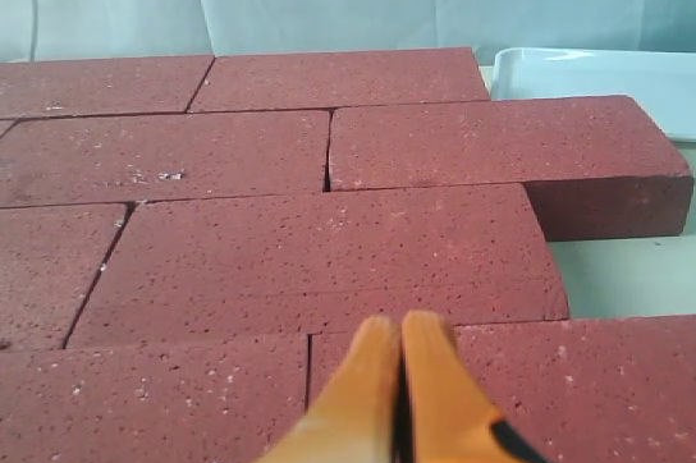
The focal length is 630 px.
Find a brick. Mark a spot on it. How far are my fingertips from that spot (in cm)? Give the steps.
Where the fingertips would meet: at (404, 360), depth: about 12.0 cm
Brick: at (604, 175), depth: about 40.7 cm
Ahead = object depth - fingertip depth = 40.7 - 12.0 = 28.7 cm
Right of the fingertips: about 12.8 cm
Down from the fingertips: about -4.3 cm
Distance = sqrt(ahead^2 + right^2 + down^2) = sqrt(28.7^2 + 12.8^2 + (-4.3)^2) = 31.7 cm
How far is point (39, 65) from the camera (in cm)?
57.2
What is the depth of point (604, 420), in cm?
25.6
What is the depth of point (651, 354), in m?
0.283
